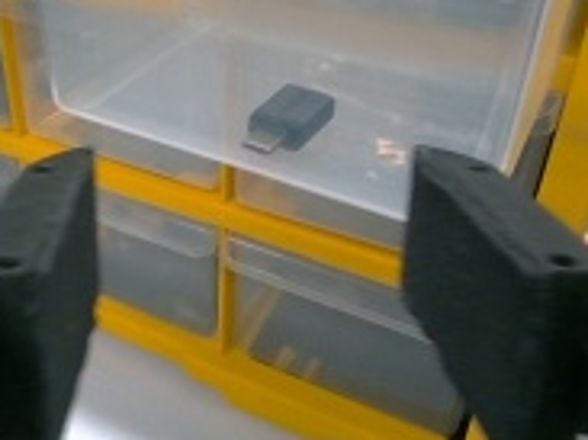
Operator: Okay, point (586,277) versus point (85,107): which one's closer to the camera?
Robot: Looks like point (586,277).
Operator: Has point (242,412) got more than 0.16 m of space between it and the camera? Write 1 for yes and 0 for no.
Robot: 1
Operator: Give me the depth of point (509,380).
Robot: Roughly 0.082 m from the viewpoint.
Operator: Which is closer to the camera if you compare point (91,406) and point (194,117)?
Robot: That would be point (194,117).
